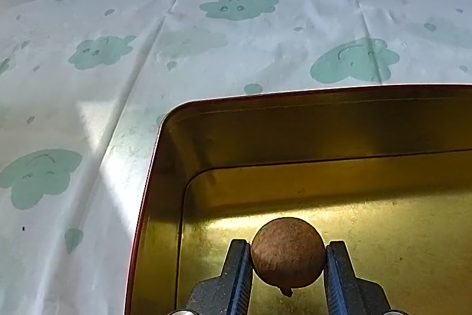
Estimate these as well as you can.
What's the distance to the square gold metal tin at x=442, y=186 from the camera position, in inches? 7.0 in
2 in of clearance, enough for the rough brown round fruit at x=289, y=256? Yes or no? yes
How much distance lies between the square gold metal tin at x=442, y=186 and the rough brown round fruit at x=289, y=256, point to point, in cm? 10.8 cm
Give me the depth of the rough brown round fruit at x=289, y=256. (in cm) 11.0 cm
